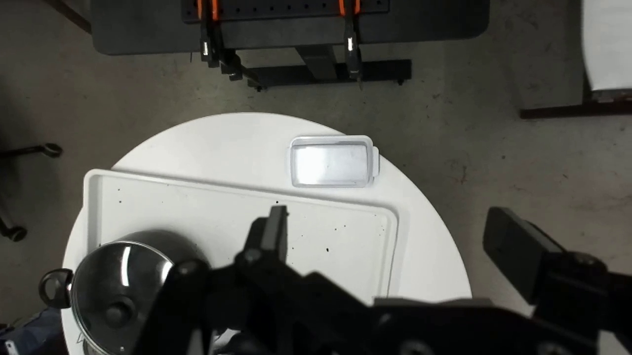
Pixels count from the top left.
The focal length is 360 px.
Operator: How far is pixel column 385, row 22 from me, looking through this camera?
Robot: 51.5 centimetres
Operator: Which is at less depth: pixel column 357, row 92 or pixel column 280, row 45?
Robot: Pixel column 280, row 45
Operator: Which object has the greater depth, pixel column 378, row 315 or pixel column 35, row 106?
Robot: Pixel column 35, row 106
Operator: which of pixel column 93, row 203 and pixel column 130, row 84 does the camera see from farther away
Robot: Pixel column 130, row 84
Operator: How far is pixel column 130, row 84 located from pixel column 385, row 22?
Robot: 137.0 centimetres
